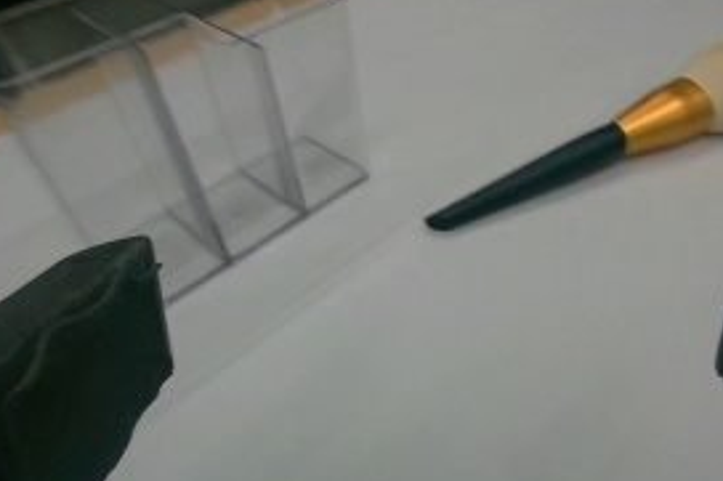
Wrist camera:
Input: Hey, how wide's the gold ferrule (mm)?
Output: Roughly 26 mm
